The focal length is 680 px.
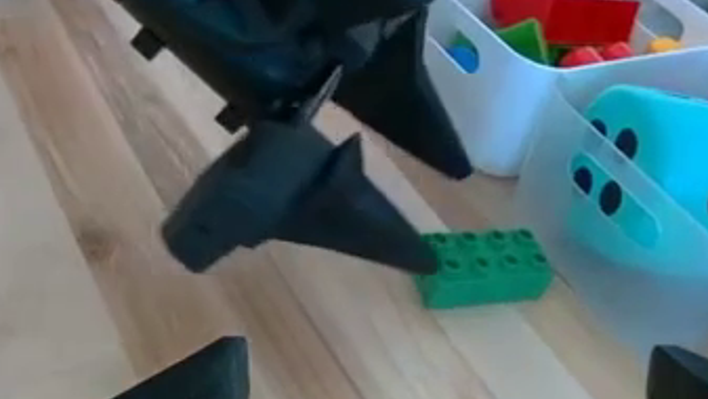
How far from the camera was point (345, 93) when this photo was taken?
32.6 centimetres

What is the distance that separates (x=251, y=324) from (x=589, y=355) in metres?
0.161

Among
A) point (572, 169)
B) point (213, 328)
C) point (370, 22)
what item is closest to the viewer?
point (370, 22)

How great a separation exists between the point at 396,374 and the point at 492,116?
0.163 meters

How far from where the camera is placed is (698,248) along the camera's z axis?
284mm

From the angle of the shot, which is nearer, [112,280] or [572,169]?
[112,280]

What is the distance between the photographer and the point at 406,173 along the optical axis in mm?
393

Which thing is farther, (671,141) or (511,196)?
(511,196)

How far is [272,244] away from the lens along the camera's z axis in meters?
0.330

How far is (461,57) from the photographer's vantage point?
0.397 metres

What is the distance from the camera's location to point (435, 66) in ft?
1.334

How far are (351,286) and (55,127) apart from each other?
173 mm

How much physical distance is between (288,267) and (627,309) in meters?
0.167

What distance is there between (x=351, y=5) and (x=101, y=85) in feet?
0.670

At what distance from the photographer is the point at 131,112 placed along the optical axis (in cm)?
37.9

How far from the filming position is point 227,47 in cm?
25.0

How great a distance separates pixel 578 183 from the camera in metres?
0.332

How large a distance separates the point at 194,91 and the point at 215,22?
0.165 metres

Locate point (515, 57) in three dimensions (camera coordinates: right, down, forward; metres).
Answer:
(0.083, -0.072, 0.351)

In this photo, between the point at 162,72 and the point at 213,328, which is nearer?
the point at 213,328

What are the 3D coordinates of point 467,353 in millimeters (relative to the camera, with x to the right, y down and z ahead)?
(52, 70, 305)

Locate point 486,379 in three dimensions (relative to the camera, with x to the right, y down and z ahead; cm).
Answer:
(5.9, 8.0, 29.6)

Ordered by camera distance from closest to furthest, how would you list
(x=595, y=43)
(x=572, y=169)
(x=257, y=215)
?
(x=257, y=215), (x=572, y=169), (x=595, y=43)
